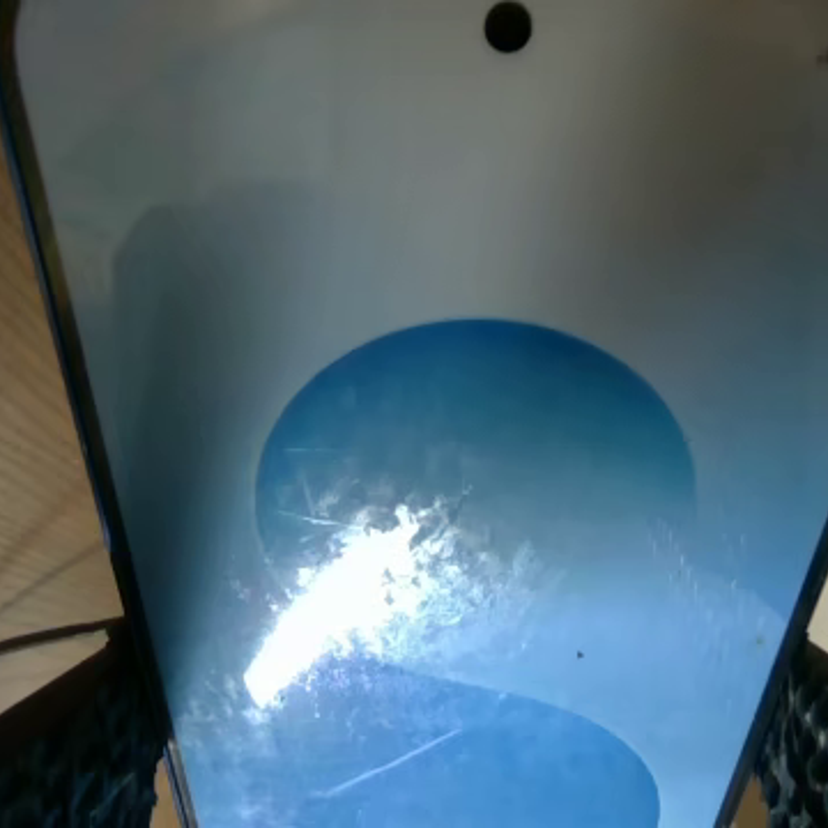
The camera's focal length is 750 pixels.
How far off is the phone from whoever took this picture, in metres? 0.07 metres
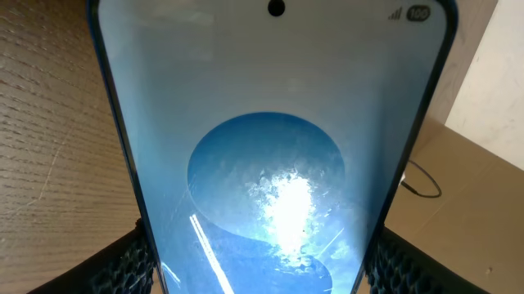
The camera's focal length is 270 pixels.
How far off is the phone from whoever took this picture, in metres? 0.07 metres
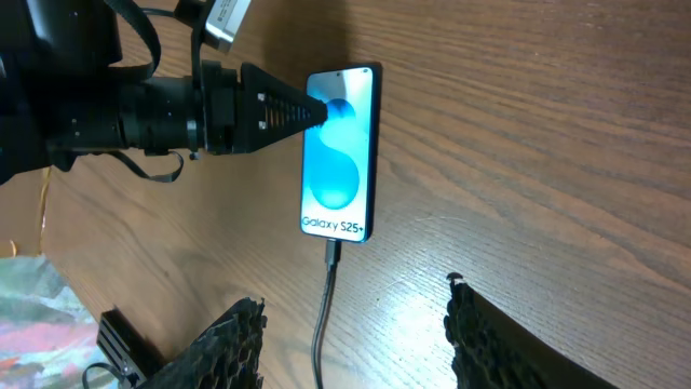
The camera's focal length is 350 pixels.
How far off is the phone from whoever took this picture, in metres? 0.32 metres
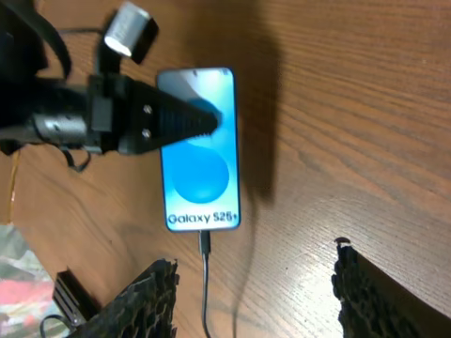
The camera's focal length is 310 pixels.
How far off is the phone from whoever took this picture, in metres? 0.29 metres
